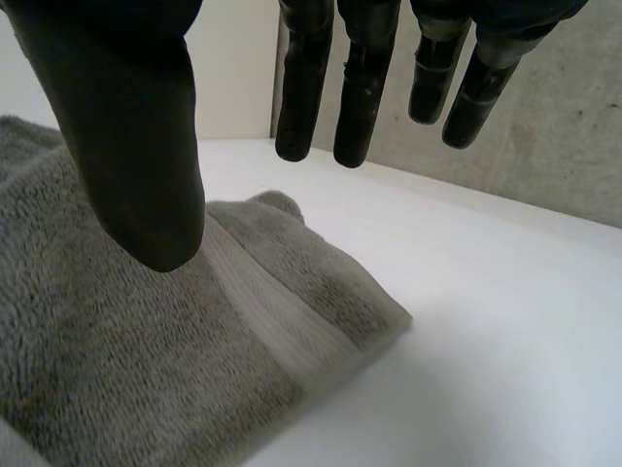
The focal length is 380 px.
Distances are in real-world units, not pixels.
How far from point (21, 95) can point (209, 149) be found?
1.012 ft

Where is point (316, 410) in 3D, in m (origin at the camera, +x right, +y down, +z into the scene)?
(0.004, 0.078, 0.165)

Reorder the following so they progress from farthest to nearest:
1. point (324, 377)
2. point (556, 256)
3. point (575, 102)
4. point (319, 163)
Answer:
point (319, 163), point (575, 102), point (556, 256), point (324, 377)

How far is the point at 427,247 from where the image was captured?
381 mm

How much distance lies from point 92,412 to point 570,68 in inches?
28.05

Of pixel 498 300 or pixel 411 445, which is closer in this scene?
pixel 411 445

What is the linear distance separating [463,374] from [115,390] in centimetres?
16.7

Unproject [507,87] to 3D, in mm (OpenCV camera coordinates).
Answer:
(334, -239, 633)

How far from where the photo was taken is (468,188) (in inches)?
27.90

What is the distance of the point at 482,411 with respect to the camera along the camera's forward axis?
0.578 feet

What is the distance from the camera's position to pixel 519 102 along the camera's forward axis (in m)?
0.626

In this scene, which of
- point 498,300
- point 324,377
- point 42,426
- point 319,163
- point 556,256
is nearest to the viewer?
point 42,426

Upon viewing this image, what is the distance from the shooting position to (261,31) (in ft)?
2.889

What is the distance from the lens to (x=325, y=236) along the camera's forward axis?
371 mm

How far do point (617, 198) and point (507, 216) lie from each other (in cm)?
17.6

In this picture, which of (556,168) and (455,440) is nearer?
(455,440)

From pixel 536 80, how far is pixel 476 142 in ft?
0.427

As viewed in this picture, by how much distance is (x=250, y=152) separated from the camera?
75.4cm

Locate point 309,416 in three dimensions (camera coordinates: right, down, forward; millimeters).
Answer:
(1, 79, 161)

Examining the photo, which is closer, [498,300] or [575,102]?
[498,300]

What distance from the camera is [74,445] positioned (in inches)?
5.28

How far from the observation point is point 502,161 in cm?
66.1

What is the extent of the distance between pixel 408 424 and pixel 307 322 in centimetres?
7.0
